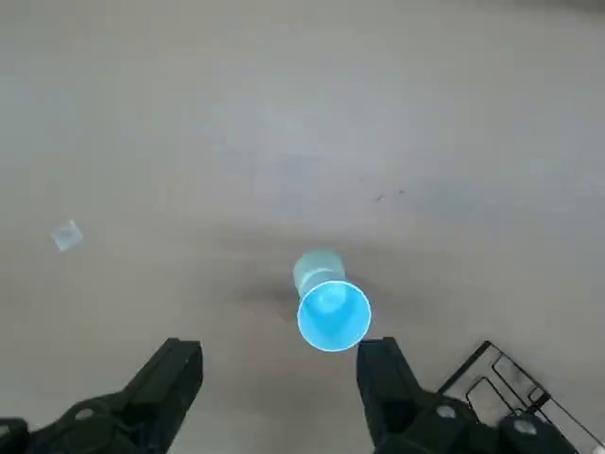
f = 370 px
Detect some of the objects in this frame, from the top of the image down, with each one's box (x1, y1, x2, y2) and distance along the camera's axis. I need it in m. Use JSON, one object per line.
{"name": "clear plastic piece", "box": [51, 220, 83, 253], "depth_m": 0.527}
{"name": "light blue cup", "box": [293, 250, 372, 352], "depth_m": 0.462}
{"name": "black wire rack", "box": [439, 340, 604, 454], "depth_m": 0.549}

